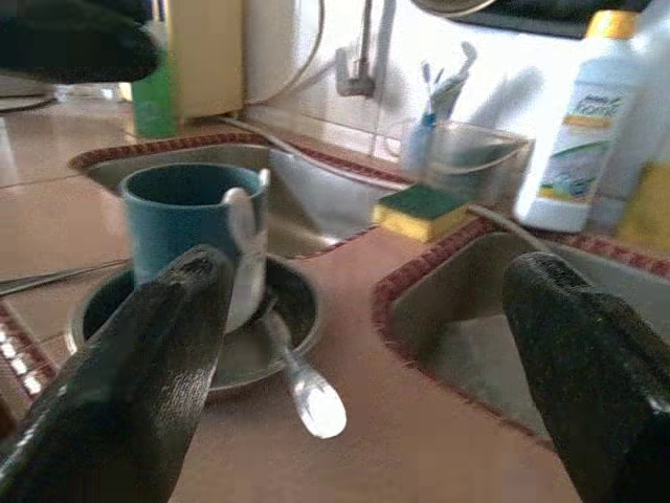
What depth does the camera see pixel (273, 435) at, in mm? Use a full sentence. Relative to the camera, pixel (273, 435) sits at a depth of 211 mm.
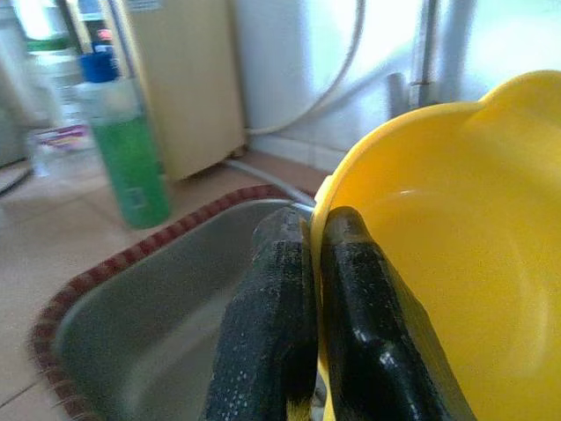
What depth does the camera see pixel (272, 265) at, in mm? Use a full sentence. Relative to the camera, pixel (272, 265) sits at a depth of 68 mm.
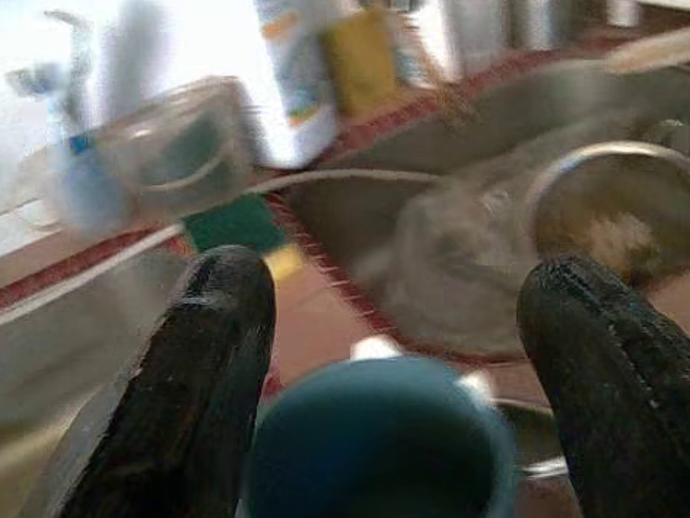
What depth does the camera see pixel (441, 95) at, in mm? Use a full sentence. Relative to the camera, pixel (441, 95) sits at a depth of 603 mm.
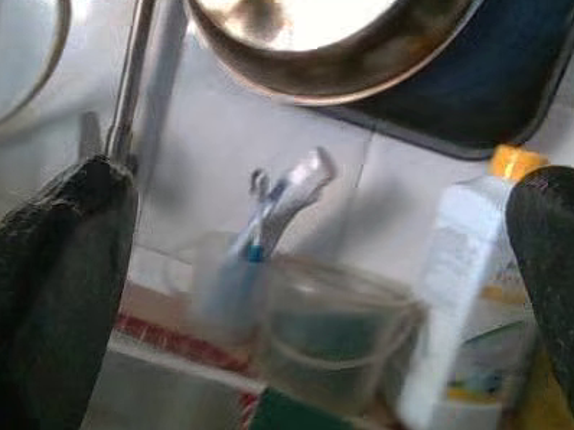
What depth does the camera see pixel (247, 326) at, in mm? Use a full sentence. Relative to the camera, pixel (247, 326) sits at a depth of 501 mm.
